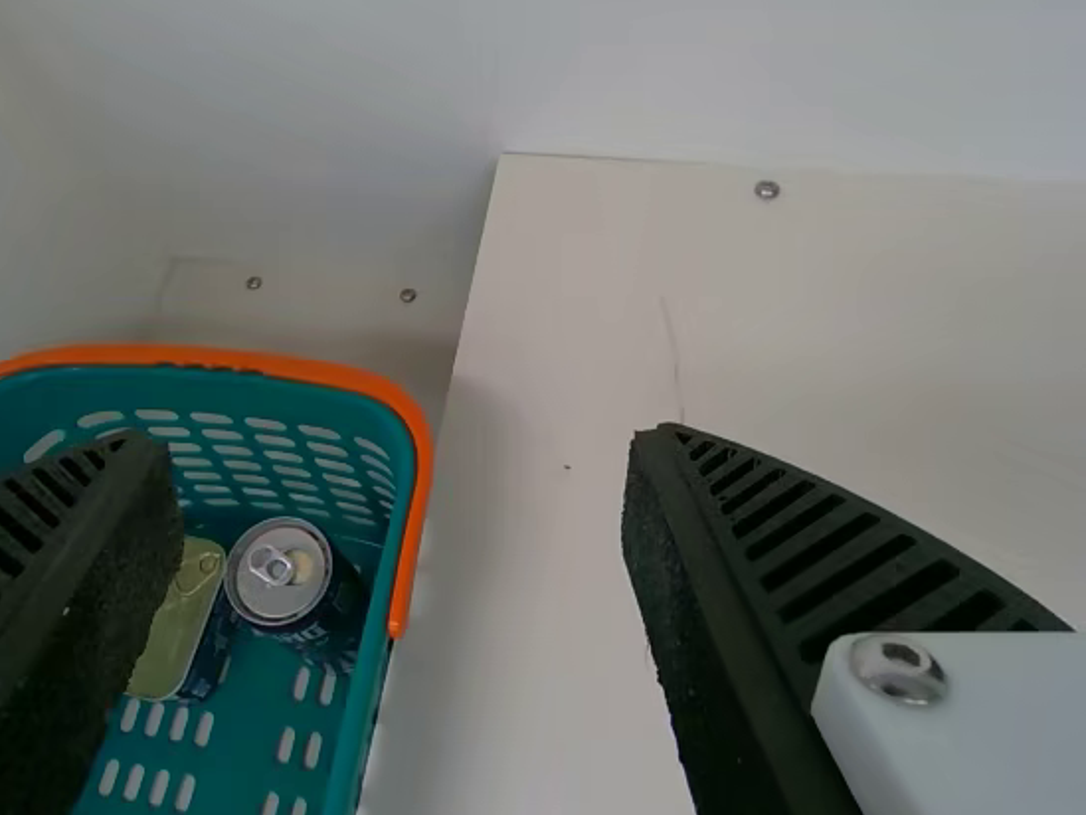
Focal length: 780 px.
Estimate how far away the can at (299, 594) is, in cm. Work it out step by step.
True span ≈ 5.4 cm
Edges: (275, 640), (328, 542)
Apparent span = √((328 − 275)² + (640 − 542)²) = 111 px
Distance from the camera = focal length × true span / apparent span = 780 × 5.4 / 111 = 37.9 cm
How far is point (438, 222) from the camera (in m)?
0.588
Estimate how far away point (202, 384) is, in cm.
42.0
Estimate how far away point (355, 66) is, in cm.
47.0
